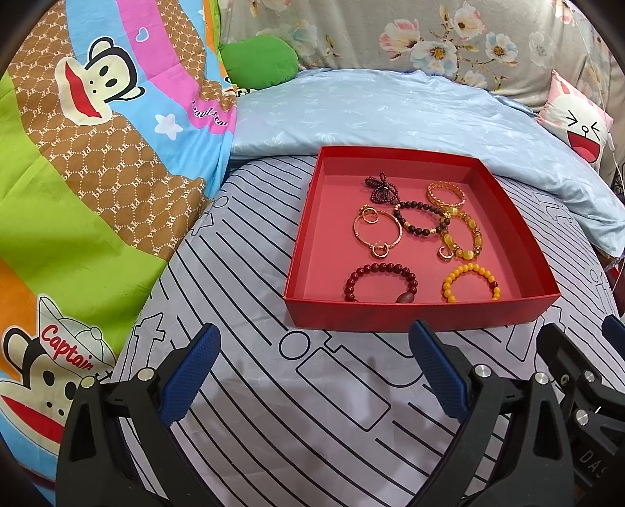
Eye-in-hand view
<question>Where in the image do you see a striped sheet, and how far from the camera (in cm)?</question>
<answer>(x=242, y=273), 24 centimeters</answer>
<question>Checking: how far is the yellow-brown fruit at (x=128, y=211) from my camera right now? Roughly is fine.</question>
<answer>This photo doesn't show any yellow-brown fruit.</answer>
